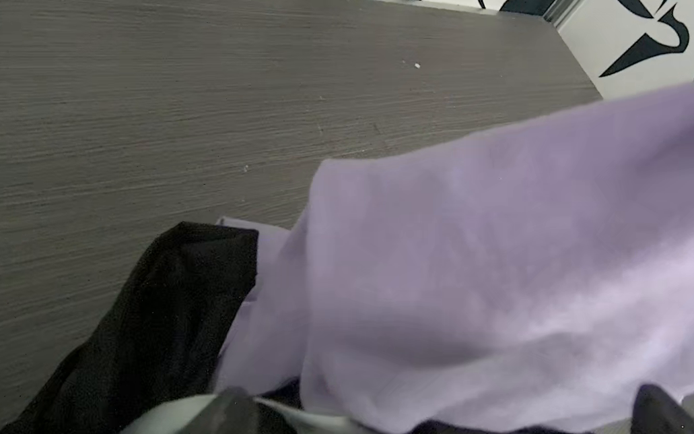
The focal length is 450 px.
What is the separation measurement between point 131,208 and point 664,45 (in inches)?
31.12

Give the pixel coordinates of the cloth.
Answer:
(613, 226)

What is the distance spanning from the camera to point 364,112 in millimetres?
467

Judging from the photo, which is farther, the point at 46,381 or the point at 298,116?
the point at 298,116

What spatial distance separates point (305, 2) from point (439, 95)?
0.607 feet

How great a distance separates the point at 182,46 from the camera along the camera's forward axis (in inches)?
16.50

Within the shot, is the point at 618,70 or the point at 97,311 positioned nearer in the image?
the point at 97,311

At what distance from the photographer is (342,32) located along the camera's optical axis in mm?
513

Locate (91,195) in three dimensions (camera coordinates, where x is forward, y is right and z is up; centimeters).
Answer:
(33.7, -16.3, 1.6)

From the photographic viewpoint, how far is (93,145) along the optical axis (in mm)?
353

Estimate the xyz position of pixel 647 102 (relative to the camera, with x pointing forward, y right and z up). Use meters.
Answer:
(0.105, 0.080, 0.028)

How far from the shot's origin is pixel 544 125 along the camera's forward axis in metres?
0.117

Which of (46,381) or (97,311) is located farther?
(97,311)

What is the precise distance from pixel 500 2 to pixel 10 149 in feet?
2.256

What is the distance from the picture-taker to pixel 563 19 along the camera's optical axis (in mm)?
784

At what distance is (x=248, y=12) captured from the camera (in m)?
0.470

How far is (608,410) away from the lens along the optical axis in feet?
0.422

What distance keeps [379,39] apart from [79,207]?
34.9 centimetres
